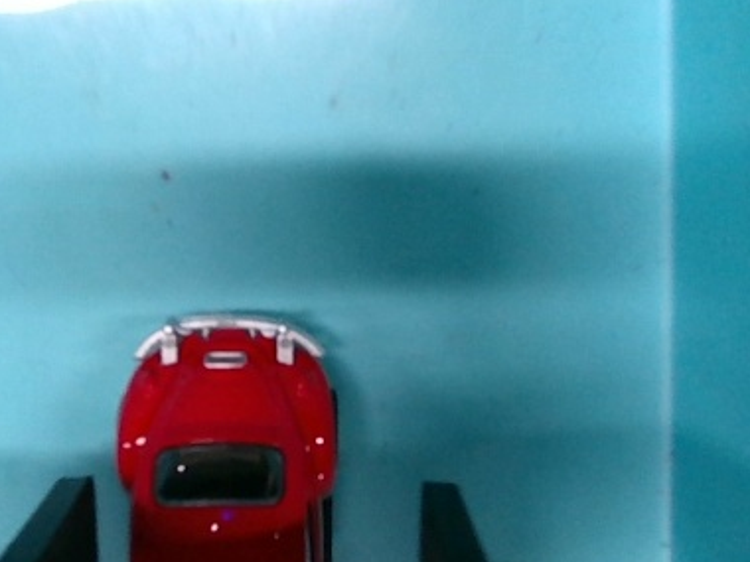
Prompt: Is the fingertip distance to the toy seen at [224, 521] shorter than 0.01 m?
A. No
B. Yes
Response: A. No

